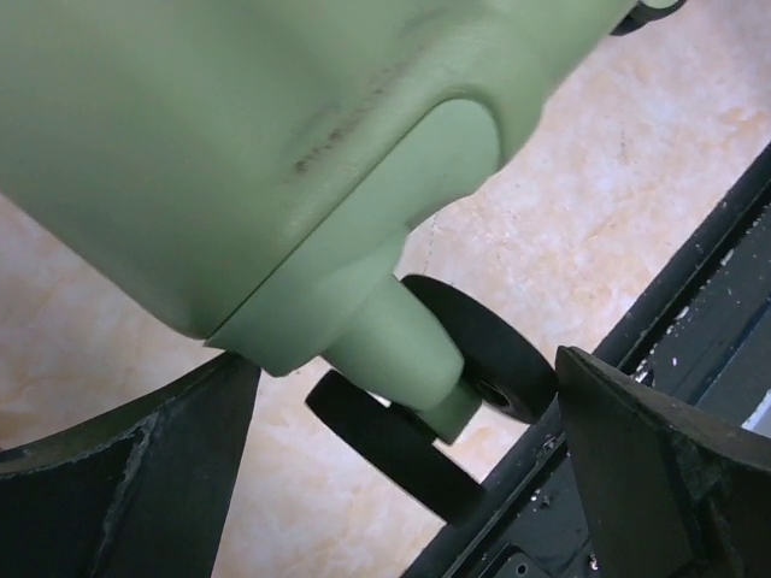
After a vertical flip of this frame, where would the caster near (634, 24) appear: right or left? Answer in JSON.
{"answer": "right"}
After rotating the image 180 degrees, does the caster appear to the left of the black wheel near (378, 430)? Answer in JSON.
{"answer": "yes"}
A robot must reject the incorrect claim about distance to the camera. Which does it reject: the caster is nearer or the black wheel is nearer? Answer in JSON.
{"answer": "the caster is nearer"}
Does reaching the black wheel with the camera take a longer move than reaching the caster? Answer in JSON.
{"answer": "no"}
